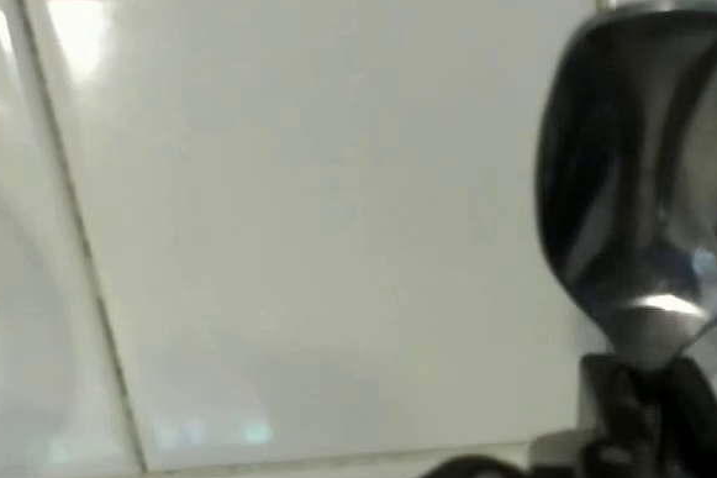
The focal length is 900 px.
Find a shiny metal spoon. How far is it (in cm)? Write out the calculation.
Location: (667, 146)
Opposite edges: (659, 370), (672, 0)
Span in pixels = √((672 − 659)² + (370 − 0)²) = 370 px
Actual span ≈ 6.5 cm
Distance = focal length × actual span ÷ span in pixels = 900 × 6.5 ÷ 370 = 15.8 cm
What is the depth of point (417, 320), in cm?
19.9
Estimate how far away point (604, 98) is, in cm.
15.2
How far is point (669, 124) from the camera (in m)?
0.154
